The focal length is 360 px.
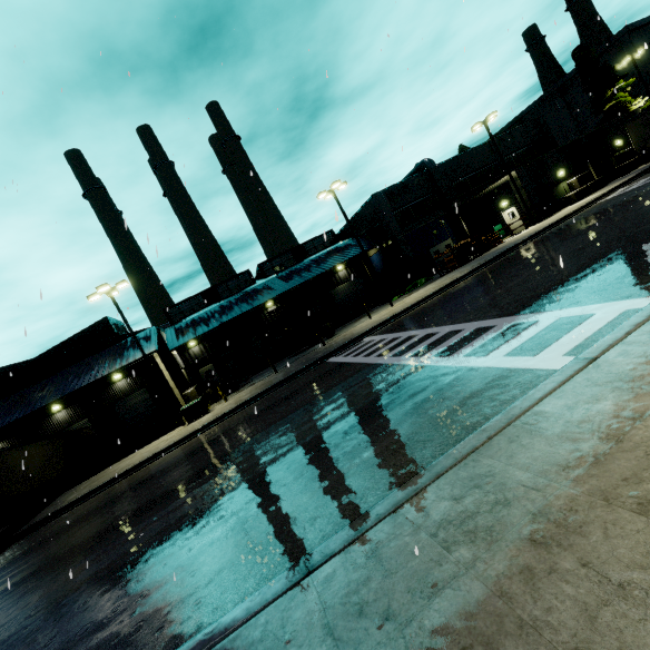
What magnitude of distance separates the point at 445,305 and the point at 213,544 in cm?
1470

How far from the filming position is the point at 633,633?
2.18 metres

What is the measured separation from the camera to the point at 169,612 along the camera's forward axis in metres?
5.03

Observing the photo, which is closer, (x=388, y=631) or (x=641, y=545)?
(x=641, y=545)

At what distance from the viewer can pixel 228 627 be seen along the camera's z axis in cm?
378

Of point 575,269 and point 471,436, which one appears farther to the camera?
point 575,269

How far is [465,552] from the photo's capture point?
10.8 ft

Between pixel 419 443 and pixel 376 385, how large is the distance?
4.50m

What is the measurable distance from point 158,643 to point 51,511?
17254 millimetres

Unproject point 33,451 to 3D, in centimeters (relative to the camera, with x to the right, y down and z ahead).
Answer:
(-1722, 748, 2034)

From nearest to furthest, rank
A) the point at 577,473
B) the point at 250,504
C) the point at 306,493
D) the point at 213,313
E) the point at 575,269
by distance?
1. the point at 577,473
2. the point at 306,493
3. the point at 250,504
4. the point at 575,269
5. the point at 213,313

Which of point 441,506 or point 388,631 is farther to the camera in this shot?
point 441,506

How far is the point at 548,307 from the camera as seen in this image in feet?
31.6

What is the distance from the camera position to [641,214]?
14976 millimetres

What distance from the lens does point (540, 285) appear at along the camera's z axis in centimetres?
1224

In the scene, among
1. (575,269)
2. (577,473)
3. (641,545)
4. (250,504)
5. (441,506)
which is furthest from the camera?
(575,269)

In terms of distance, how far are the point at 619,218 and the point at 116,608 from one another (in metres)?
22.0

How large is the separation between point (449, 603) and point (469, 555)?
19.0 inches

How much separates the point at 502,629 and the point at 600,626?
60 cm

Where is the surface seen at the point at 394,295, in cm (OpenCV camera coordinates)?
(673, -283, 3502)

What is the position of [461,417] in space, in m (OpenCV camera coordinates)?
(2.37, 1.63, 6.28)

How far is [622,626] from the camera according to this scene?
7.33 ft

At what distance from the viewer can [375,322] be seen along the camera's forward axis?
23.2 metres
